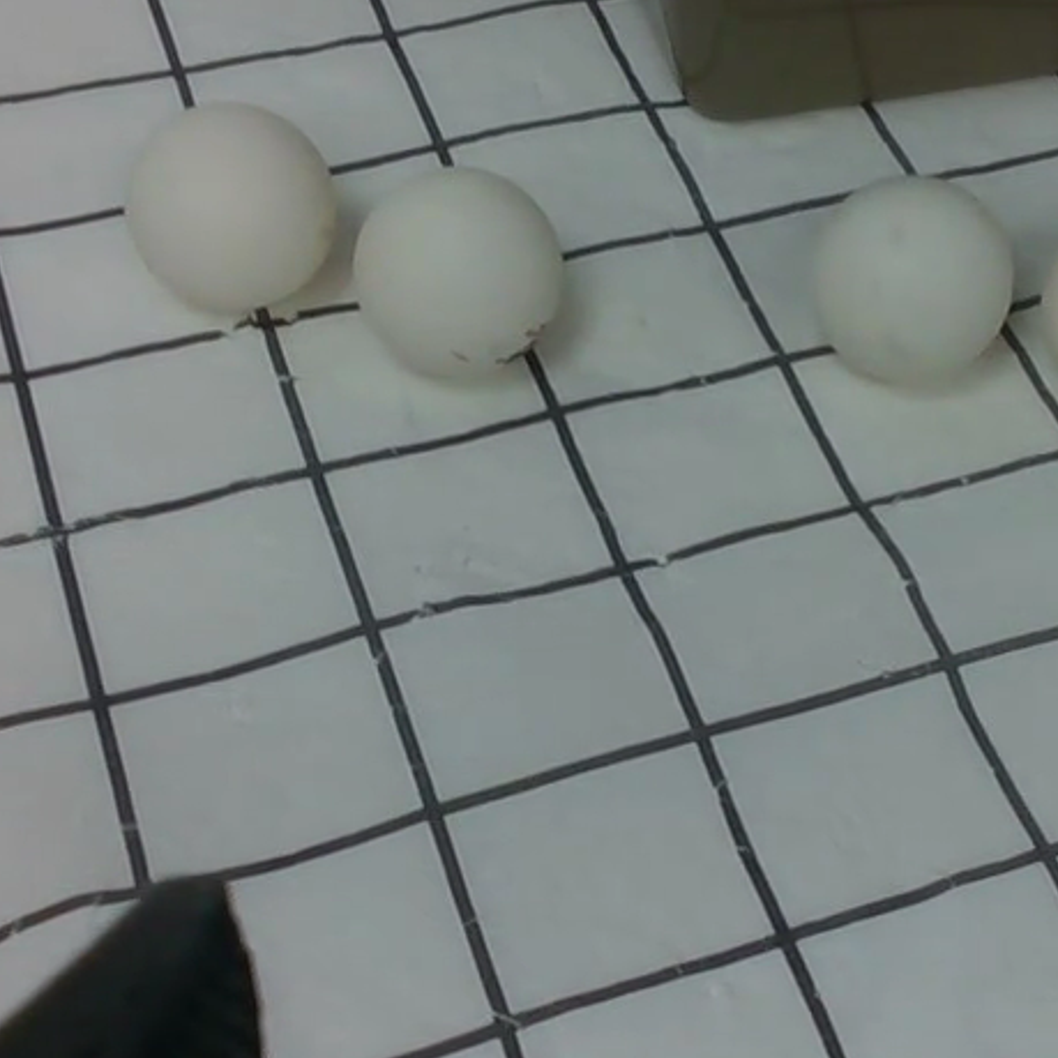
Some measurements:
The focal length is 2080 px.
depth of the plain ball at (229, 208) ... 40 centimeters
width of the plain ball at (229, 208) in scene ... 4 centimeters
